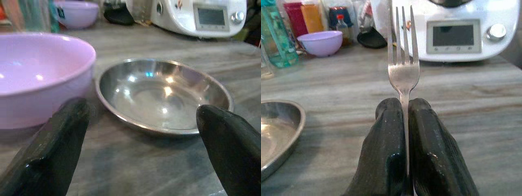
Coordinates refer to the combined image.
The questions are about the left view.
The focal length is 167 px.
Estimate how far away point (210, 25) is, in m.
0.48
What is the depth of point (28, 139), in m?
0.15
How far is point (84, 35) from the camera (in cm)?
43.9
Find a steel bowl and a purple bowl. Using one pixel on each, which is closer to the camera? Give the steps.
Steel bowl: pixel (163, 95), depth ~ 22.3 cm
Purple bowl: pixel (37, 73), depth ~ 19.9 cm
Depths: 19.9 < 22.3
Closer: purple bowl
